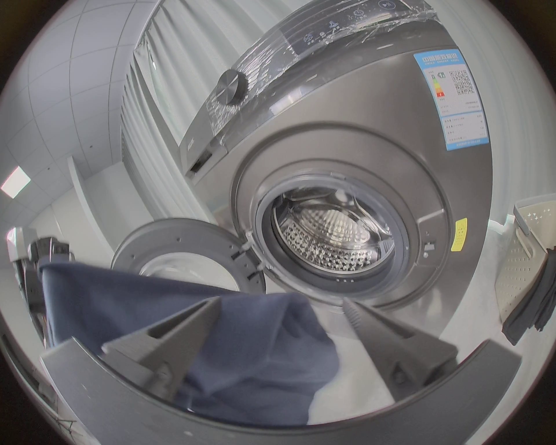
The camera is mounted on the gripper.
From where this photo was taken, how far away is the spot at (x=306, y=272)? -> 43.4 centimeters
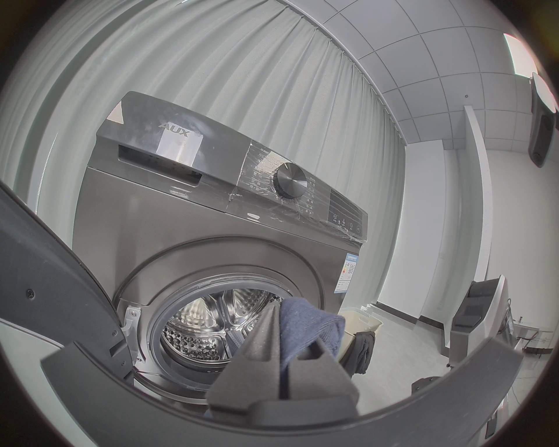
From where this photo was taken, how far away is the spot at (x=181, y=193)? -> 17.4 centimeters
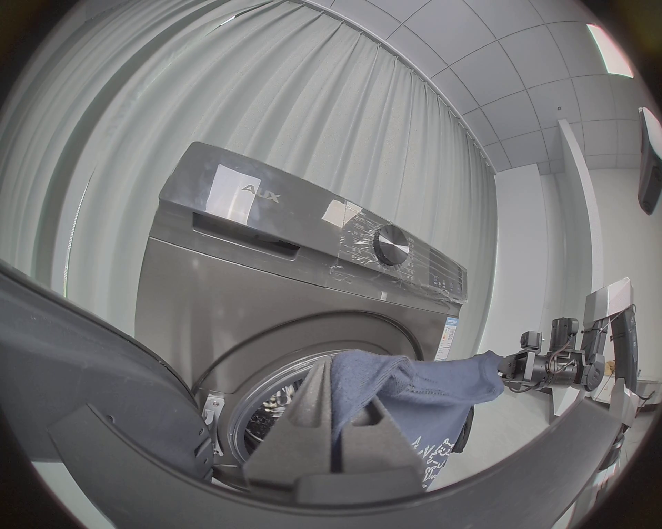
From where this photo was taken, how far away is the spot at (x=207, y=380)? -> 17.4 centimeters
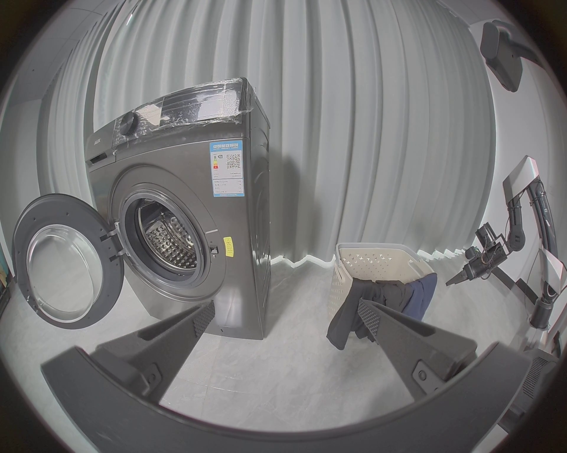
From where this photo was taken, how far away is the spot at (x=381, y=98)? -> 61.4 centimeters
